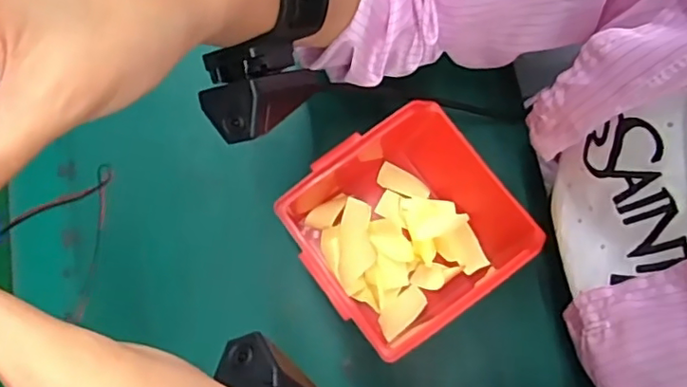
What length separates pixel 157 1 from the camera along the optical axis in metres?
0.193

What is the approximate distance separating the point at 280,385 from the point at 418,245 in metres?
0.194

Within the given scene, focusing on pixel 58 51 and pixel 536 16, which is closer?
pixel 58 51

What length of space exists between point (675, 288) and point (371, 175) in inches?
8.47

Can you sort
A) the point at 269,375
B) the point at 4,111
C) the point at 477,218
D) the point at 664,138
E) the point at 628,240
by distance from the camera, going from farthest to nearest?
the point at 477,218
the point at 628,240
the point at 664,138
the point at 269,375
the point at 4,111

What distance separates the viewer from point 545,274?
0.408 meters

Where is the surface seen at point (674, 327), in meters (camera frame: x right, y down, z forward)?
(0.147, 0.060, 0.259)

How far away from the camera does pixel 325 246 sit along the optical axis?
40.9cm

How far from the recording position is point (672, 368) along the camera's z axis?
0.249 m

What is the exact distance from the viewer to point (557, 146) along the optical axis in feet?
1.075

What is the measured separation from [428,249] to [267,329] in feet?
0.423

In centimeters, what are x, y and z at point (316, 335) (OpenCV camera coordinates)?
(-1.9, 10.1, 41.7)

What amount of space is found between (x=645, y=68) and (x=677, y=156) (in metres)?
0.051

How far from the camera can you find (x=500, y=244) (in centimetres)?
40.5

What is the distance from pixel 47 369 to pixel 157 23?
0.112 metres

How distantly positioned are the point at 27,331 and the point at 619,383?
0.261 metres

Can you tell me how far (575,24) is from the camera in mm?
307

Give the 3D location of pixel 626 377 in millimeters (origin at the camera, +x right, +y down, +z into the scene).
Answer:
(134, 87, 277)

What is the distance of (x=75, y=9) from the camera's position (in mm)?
174

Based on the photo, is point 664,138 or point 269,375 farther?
point 664,138

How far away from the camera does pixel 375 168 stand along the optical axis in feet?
1.411

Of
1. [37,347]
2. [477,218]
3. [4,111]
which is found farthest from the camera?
[477,218]

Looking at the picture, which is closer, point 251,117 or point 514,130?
point 251,117
